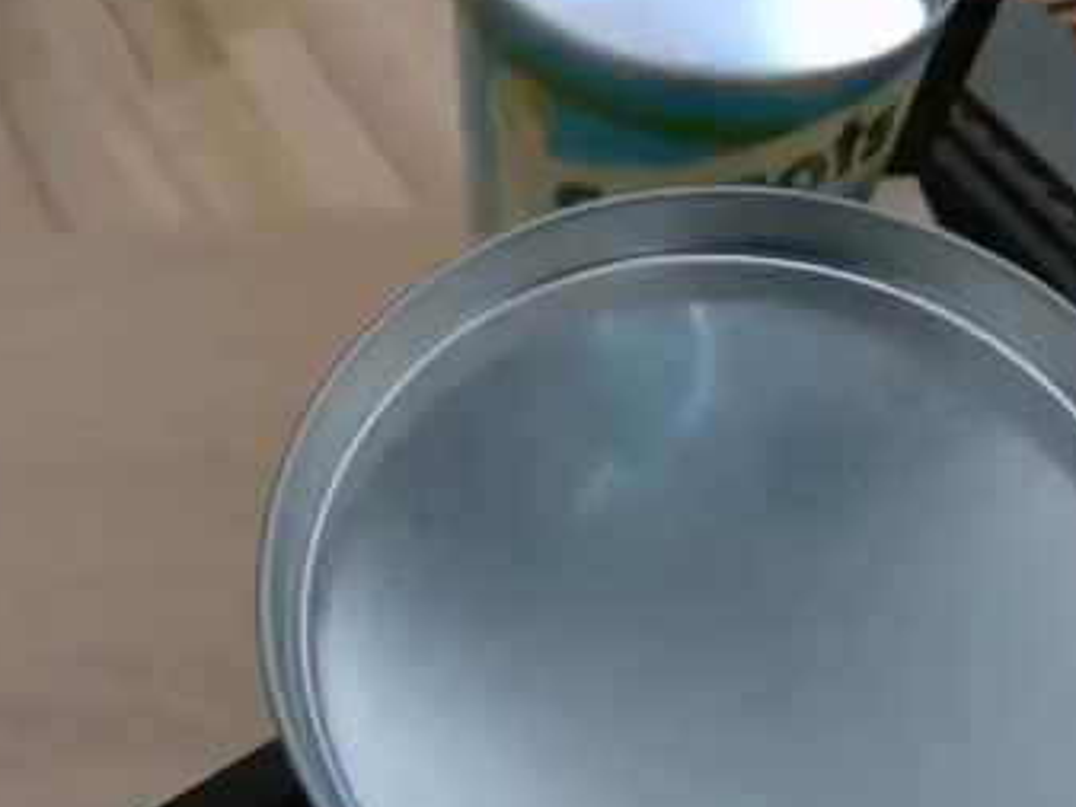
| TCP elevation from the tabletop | 7 cm |
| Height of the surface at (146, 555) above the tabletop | 0 cm |
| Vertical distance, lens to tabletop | 18 cm |
